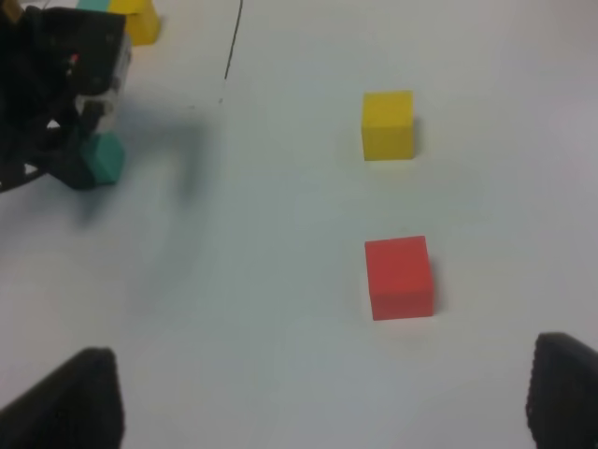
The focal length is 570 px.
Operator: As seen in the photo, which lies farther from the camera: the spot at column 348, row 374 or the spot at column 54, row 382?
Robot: the spot at column 348, row 374
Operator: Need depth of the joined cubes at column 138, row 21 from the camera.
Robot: Its depth is about 60.7 cm.
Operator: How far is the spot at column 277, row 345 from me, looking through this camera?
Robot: 39.0 cm from the camera.
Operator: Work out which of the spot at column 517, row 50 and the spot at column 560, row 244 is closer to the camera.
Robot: The spot at column 560, row 244 is in front.
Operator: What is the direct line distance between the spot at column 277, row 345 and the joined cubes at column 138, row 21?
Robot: Around 40.0 cm, point to point.
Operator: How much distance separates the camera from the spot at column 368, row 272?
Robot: Maybe 37.1 cm.
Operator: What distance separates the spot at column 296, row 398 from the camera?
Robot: Around 36.7 cm.
